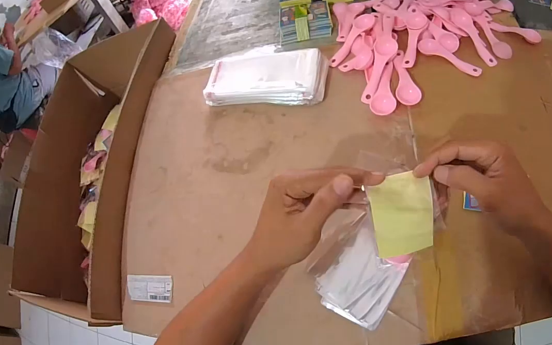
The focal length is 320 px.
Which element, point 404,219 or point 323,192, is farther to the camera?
point 404,219

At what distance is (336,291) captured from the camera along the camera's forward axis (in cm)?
35.0

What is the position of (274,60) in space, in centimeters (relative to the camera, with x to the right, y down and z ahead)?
(-0.8, -17.1, 46.9)

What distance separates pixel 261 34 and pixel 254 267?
444mm

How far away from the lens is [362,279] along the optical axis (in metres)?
0.345

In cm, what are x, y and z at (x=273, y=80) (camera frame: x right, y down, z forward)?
(-0.7, -13.4, 45.9)

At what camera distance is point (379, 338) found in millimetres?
318

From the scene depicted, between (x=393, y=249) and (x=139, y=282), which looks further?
(x=139, y=282)

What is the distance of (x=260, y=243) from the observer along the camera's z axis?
0.294 meters

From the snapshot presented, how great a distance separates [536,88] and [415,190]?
0.317 metres

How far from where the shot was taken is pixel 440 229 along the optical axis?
34.4 centimetres

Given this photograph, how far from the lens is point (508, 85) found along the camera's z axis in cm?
37.4

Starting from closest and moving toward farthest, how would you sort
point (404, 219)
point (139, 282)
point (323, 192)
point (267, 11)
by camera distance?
1. point (323, 192)
2. point (404, 219)
3. point (139, 282)
4. point (267, 11)

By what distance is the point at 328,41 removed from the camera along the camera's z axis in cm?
50.7

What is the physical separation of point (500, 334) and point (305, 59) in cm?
57.8

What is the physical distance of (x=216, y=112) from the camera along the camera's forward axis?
507 mm

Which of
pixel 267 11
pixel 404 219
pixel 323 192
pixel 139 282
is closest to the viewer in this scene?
pixel 323 192

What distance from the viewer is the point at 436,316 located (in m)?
0.306

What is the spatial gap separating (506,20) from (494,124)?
260 millimetres

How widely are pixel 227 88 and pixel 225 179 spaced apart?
142 mm

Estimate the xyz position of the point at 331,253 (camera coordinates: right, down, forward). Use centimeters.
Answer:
(6.4, 9.7, 37.1)

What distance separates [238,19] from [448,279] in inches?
23.82
